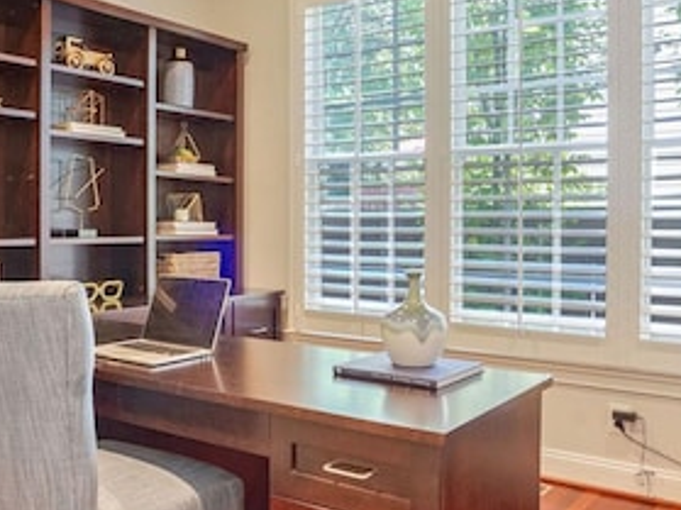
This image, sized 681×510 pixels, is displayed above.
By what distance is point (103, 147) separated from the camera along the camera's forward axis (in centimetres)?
385

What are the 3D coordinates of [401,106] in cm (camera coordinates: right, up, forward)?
(29, 72, 373)

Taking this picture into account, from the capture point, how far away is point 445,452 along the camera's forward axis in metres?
1.47

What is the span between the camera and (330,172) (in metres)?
4.01

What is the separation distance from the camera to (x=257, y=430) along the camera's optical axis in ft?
5.63

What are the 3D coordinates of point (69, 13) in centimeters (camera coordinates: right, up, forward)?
(-124, 111, 347)

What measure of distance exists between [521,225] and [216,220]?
1787mm

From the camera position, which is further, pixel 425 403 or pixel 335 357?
pixel 335 357

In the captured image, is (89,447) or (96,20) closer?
(89,447)

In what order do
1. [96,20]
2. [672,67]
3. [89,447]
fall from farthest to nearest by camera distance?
[96,20], [672,67], [89,447]

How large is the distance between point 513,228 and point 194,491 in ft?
6.66

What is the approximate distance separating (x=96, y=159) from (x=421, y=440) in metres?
2.88

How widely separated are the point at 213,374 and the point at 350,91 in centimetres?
229

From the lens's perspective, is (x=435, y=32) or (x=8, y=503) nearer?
(x=8, y=503)

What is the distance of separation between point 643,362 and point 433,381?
1.71m

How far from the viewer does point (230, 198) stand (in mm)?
4321

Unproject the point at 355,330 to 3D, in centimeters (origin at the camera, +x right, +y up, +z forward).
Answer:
(7, -38, 393)

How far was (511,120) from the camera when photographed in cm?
341

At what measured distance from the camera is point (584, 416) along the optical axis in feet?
10.9

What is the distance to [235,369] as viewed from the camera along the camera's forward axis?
2.01m

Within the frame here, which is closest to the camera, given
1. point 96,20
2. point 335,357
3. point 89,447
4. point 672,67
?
point 89,447

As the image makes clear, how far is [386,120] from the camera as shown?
3.78m

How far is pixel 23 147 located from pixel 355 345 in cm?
184
